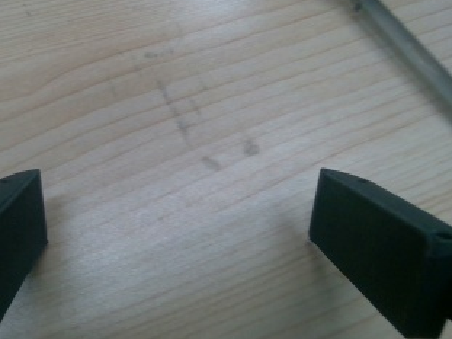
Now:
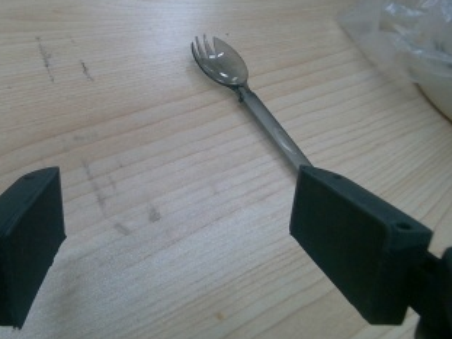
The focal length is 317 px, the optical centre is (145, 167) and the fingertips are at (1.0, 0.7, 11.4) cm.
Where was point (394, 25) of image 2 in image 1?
out of view
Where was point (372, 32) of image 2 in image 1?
out of view
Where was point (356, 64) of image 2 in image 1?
out of view
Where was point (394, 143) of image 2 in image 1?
out of view
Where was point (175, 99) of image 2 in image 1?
[268, 9]
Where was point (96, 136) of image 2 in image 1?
[172, 52]
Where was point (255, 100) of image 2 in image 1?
[377, 8]
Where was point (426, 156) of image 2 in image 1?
out of view
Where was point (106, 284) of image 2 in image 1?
[196, 229]
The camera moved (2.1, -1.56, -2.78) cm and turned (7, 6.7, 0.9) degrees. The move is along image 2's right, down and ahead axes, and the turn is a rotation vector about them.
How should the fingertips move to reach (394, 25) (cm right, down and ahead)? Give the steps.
In image 1: out of view, so can't triangulate
Depth ≈ 23.6 cm
Right of the camera ≈ 18.8 cm
Down from the camera ≈ -10.7 cm
From the fingertips = (right, down, depth) - fingertips = (18.8, -10.7, 23.6) - (1.0, 0.7, 11.4) = (17.8, -11.4, 12.2) cm
Would closing now pinch that exact spot? no
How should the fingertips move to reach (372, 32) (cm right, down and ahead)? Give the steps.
In image 1: out of view, so can't triangulate
Depth ≈ 23.4 cm
Right of the camera ≈ 17.0 cm
Down from the camera ≈ -10.1 cm
From the fingertips = (right, down, depth) - fingertips = (17.0, -10.1, 23.4) - (1.0, 0.7, 11.4) = (16.0, -10.8, 12.0) cm
Would closing now pinch that exact spot? no
